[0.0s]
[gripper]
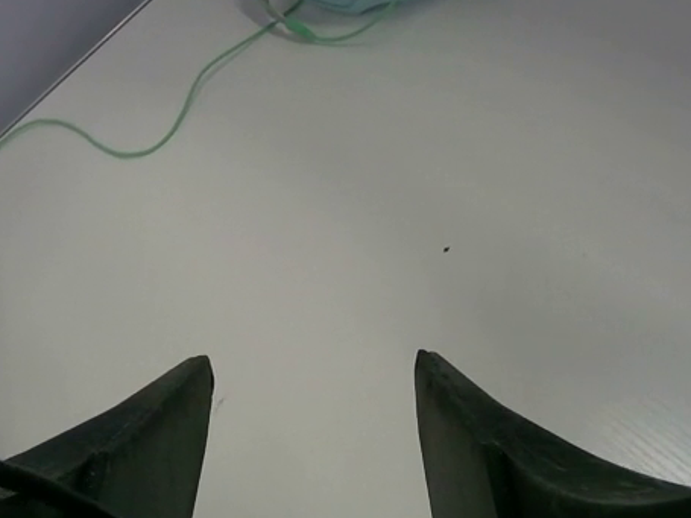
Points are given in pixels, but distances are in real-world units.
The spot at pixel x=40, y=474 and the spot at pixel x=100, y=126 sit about 58.2 centimeters from each other.
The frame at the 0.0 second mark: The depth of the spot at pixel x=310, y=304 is 43.0 centimeters.
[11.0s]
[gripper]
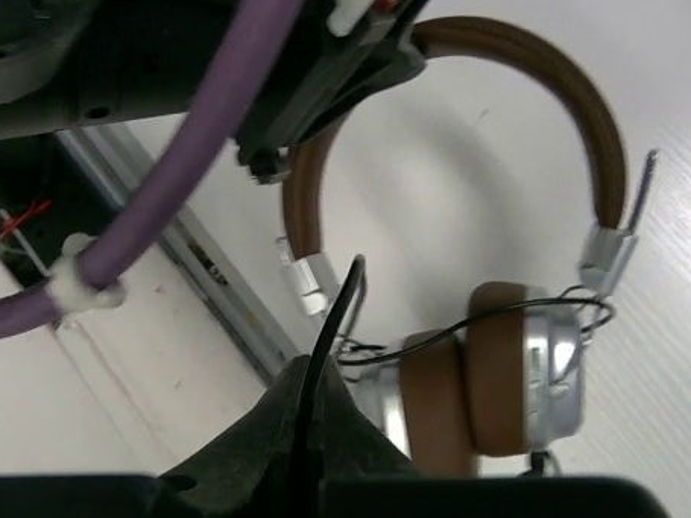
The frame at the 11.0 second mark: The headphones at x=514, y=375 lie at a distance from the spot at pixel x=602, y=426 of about 14.4 centimeters.
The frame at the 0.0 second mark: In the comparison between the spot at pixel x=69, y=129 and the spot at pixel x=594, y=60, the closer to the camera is the spot at pixel x=594, y=60.
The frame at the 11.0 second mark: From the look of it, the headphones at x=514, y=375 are 24.3 centimeters from the camera.
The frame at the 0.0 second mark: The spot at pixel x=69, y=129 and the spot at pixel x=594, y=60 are 49.4 centimeters apart.
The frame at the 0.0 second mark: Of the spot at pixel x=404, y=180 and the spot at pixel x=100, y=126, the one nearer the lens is the spot at pixel x=404, y=180.
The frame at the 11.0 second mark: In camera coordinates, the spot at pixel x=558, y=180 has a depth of 36.1 centimeters.
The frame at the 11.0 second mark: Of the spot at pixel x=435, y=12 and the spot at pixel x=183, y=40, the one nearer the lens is the spot at pixel x=183, y=40.
